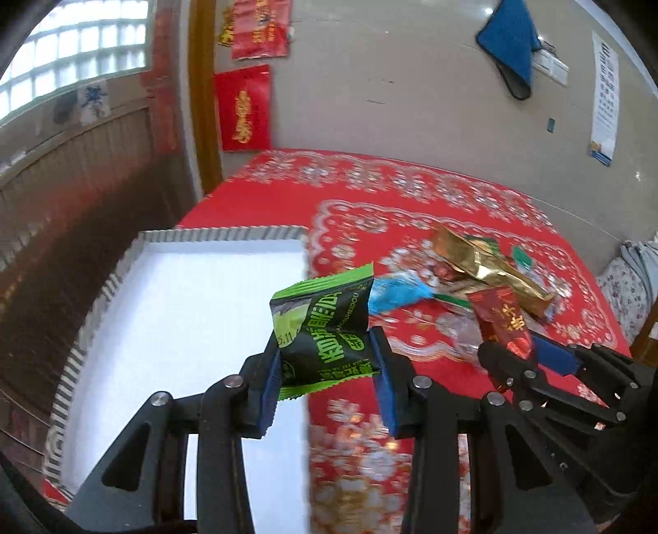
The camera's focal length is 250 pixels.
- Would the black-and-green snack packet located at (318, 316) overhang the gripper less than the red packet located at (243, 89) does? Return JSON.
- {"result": "yes"}
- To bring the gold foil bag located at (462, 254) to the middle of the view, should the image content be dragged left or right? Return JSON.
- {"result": "left"}
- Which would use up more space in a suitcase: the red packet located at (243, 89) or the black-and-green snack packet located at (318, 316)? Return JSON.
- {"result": "the red packet"}
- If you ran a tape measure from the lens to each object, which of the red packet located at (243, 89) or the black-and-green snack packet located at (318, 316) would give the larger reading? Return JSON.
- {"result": "the red packet"}
